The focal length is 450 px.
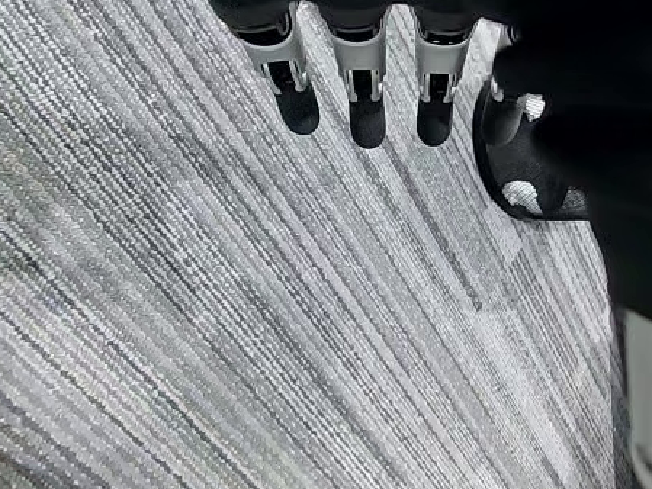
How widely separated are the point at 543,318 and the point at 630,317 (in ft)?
1.946

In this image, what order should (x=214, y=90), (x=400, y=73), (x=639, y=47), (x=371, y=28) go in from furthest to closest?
1. (x=400, y=73)
2. (x=214, y=90)
3. (x=371, y=28)
4. (x=639, y=47)

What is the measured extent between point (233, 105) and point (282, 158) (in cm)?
5.5

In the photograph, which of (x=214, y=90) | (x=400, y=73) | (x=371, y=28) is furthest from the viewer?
(x=400, y=73)

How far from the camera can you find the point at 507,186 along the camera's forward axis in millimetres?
520

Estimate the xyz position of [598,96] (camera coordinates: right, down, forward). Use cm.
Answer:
(3.3, -1.8, 5.1)

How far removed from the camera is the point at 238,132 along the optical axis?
0.365 meters

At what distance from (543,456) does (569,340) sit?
0.166 metres

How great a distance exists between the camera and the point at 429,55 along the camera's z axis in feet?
0.491

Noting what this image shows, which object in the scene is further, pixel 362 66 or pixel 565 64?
pixel 362 66

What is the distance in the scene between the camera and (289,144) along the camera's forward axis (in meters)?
0.390

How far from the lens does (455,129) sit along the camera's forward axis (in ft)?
1.687

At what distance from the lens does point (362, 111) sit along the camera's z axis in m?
0.181

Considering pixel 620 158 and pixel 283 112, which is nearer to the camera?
pixel 620 158

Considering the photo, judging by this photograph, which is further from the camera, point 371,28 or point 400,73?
point 400,73

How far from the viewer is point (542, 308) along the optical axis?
1.934 feet

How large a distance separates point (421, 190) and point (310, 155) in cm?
14.0

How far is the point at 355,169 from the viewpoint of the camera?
42.8 centimetres

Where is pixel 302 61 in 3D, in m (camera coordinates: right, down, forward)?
(-0.007, -0.058, 0.146)

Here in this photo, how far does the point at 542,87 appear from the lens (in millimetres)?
58

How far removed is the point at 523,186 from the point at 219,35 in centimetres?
37.1

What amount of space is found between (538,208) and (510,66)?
53.1 centimetres

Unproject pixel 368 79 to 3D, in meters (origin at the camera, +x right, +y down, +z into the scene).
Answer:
(0.016, -0.061, 0.165)
